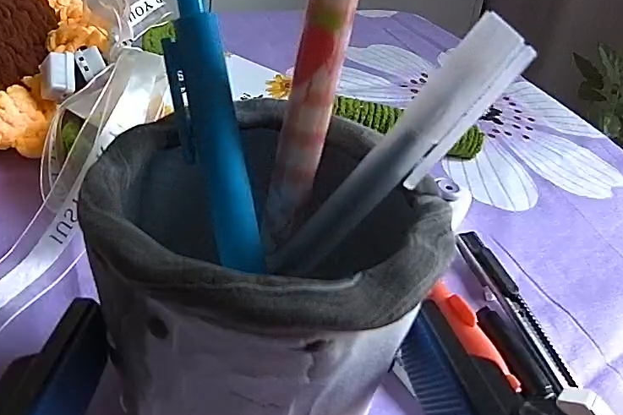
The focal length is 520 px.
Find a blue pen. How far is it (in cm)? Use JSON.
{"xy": [195, 58], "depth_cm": 10.6}
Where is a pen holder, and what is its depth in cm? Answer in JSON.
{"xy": [251, 379], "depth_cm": 8.2}
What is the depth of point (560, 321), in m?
0.198
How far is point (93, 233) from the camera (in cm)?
8.3
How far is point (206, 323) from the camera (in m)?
0.075
